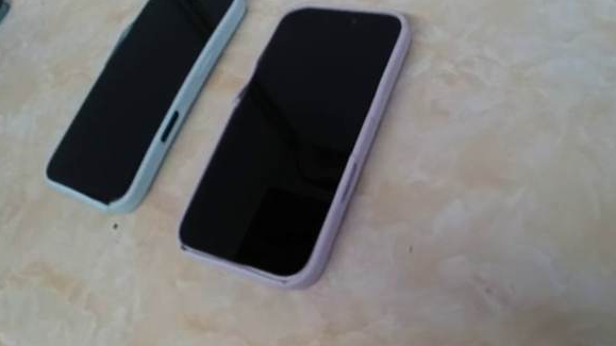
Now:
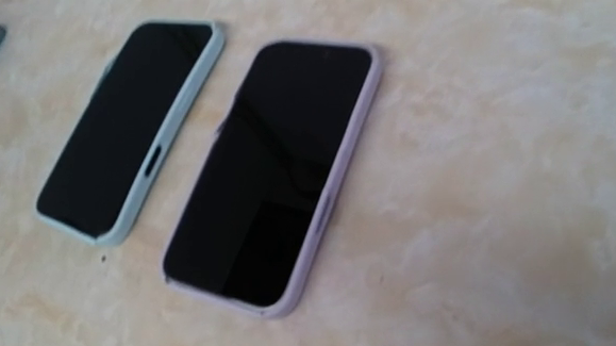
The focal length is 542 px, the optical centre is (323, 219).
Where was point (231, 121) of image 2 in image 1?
[252, 88]
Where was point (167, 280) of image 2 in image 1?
[183, 248]
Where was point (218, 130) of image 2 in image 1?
[239, 96]
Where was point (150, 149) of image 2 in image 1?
[167, 114]
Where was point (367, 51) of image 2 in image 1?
[397, 18]
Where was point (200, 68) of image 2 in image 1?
[221, 33]
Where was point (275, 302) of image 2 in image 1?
[297, 272]
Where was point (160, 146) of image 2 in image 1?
[177, 111]
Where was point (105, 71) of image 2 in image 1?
[122, 36]
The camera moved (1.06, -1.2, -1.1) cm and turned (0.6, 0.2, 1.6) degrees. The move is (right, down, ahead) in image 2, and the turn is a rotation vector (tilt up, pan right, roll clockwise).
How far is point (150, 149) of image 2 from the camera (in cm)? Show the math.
Same point in image 1: (167, 114)
Lens distortion: small
Corrected for the turn = (167, 114) rotated by (-0.6, -0.2, -1.6) degrees = (162, 124)
Parallax in y = 124 − 149 = -25 px
Pixels from centre = 124 − 219 = -95 px
Depth = (focal length × move down − pixels from centre × move ahead) / parallax = (542 × (-1.2) − (-95) × (-1.1)) / (-25) = (-650.4 − 104.5) / (-25) = -754.9 / (-25) = 30.2 cm
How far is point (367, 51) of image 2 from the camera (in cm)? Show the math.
Same point in image 1: (397, 18)
Lens distortion: too large to triangulate
Estimated depth ≈ 27.7 cm
